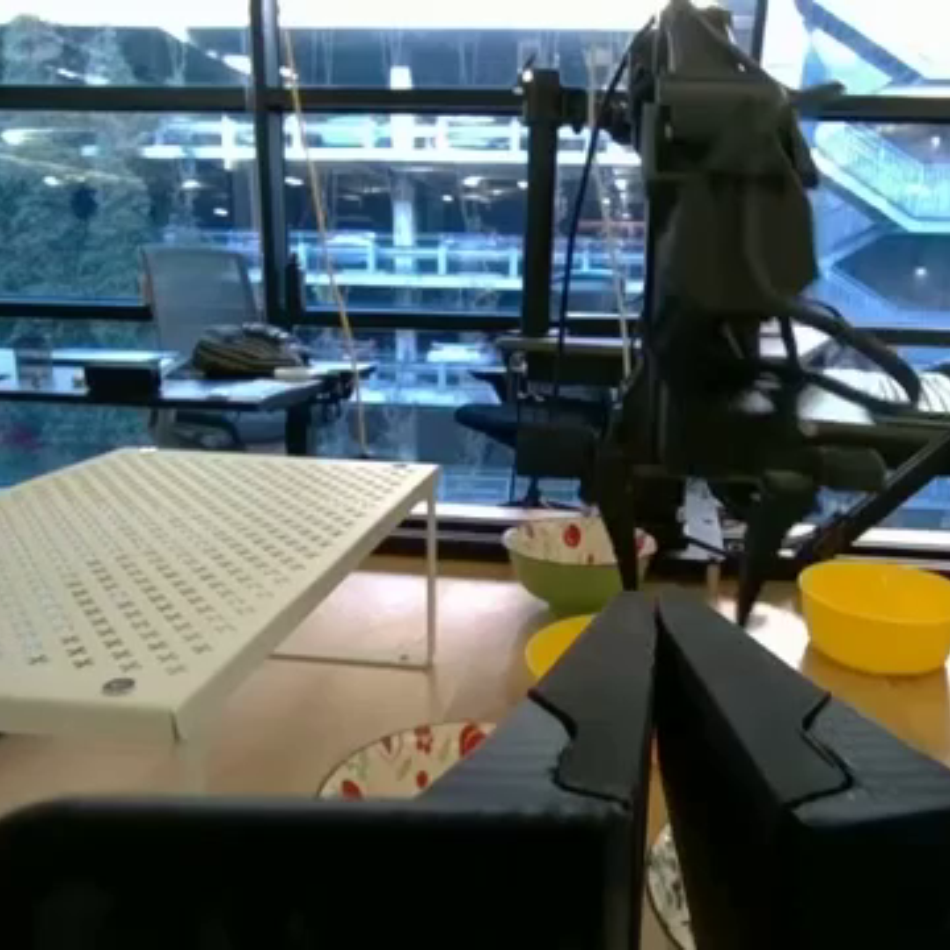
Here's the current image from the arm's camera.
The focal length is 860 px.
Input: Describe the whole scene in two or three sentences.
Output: A black gripper reaches over a light wooden table that holds several bowls and a white perforated rack. Another black robot arm stands on the far side of the table. Behind it are large windows, with desks and an office chair in front of them and a multi-level structure outside.
Input: Is the perforated white rack at pixel (x=62, y=587) left or right of the robot hand?
Output: Left
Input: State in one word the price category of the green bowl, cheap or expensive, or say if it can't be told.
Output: Unknown
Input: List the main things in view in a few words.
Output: Robot arm, gripper, bowls, white rack, table, desks, chair, windows
